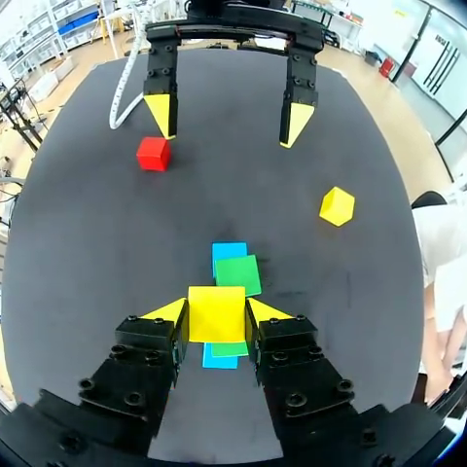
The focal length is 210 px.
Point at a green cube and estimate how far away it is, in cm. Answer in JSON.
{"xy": [233, 271], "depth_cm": 14.4}
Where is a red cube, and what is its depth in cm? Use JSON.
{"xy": [154, 151], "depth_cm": 21.3}
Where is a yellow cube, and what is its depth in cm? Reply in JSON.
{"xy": [338, 203], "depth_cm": 20.4}
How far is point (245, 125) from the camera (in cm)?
27.1
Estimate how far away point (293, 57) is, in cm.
10.8
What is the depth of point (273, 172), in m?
0.245
